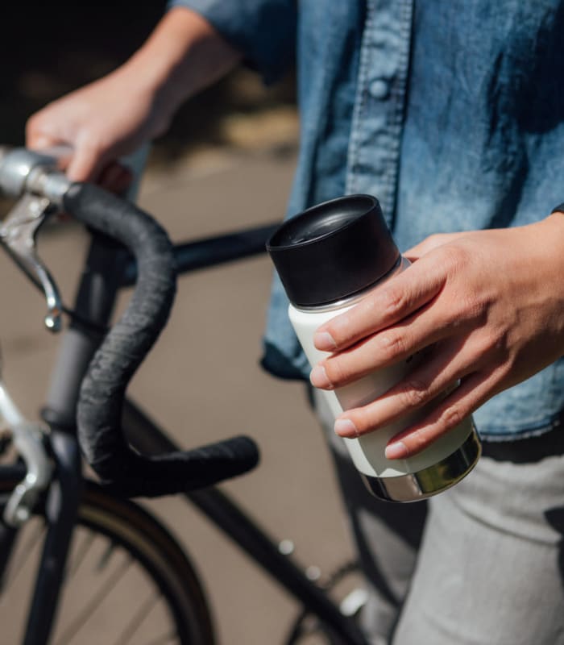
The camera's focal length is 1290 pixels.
Give me a length estimate for the travel mug. (Unit: m) Answer: 0.172 m
i need the depth for the travel mug
(Unit: m) Answer: 0.705 m
What's the minimum gripper opening that fits around the travel mug? (Unit: m) Answer: 0.075 m
Edge to edge, how wide is the black mug lid? (Unit: m) Answer: 0.064 m
Not the pixel distance, the real one: how far is the black handlebar tape at (x=128, y=359) from the black mug lid at (x=333, y=251)? (Unit: m) Answer: 0.160 m
How far into the scene is the black mug lid, counting from the camera? (Unit: m) Answer: 0.698 m
